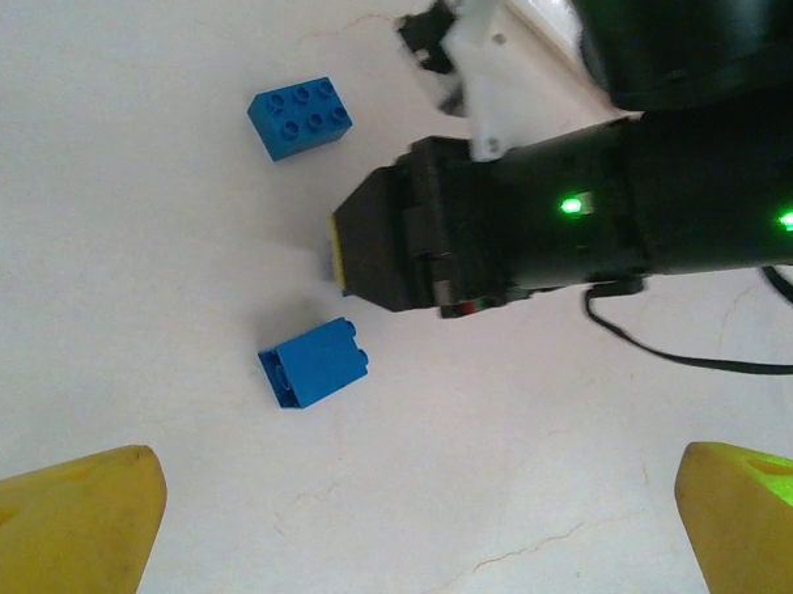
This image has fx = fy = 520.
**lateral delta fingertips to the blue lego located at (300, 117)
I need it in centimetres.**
For the blue lego located at (300, 117): 6.3 cm left.

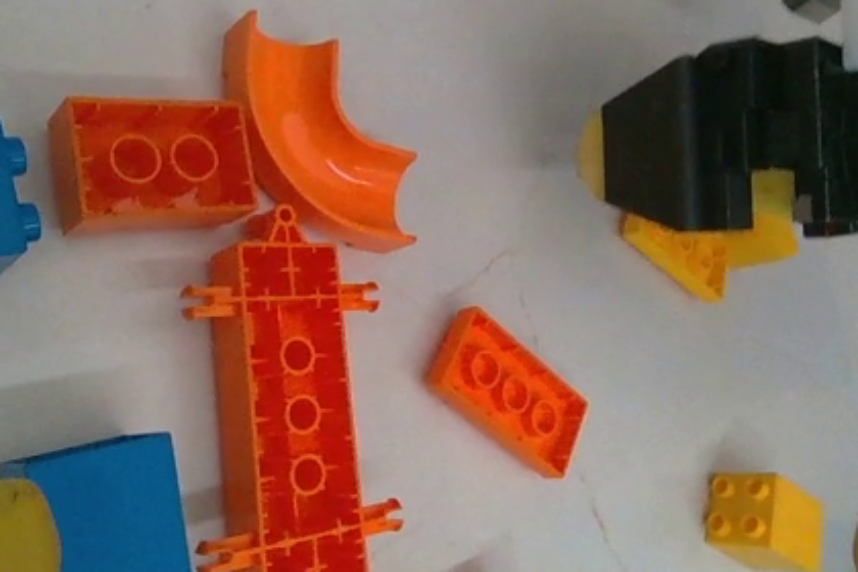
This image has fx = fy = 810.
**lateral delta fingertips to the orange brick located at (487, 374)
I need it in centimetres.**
For the orange brick located at (487, 374): 1.4 cm right.

